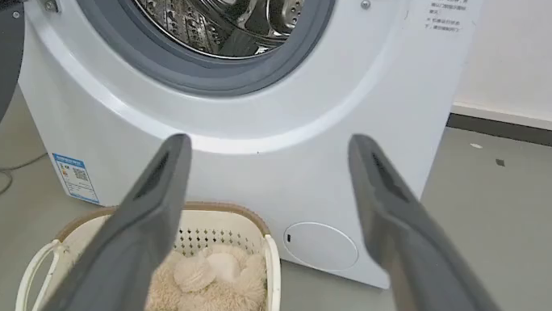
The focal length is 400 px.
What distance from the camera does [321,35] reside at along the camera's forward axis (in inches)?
16.62

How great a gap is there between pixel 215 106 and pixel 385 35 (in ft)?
0.78

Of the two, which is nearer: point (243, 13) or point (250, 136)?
point (250, 136)

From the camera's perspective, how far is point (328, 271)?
645mm

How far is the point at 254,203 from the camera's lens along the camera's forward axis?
23.31 inches

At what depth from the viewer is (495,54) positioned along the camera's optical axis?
0.85 metres

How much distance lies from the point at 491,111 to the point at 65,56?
0.90 m

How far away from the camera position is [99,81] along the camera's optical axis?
56.3 centimetres

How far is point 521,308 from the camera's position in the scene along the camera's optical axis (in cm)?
64.9

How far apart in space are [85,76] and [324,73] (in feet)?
1.15

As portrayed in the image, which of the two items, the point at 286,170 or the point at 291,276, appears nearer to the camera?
the point at 286,170

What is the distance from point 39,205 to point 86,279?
85.5 cm

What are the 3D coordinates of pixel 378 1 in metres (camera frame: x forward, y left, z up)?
(0.378, -0.100, 0.150)

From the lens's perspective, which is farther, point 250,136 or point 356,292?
point 356,292

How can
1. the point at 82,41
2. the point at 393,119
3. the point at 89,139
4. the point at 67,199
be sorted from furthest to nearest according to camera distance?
the point at 67,199 → the point at 89,139 → the point at 82,41 → the point at 393,119

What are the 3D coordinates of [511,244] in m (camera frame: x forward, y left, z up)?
(0.741, -0.429, -0.162)

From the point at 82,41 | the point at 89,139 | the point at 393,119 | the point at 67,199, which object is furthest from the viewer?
the point at 67,199

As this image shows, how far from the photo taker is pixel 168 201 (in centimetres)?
8.8

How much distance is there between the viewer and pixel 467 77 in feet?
2.94

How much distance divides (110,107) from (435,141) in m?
0.44

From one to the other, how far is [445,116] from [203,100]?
29.6 cm

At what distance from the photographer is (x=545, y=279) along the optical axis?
68.7 centimetres

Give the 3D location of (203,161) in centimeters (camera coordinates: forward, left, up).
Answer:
(56.9, 10.4, -0.9)
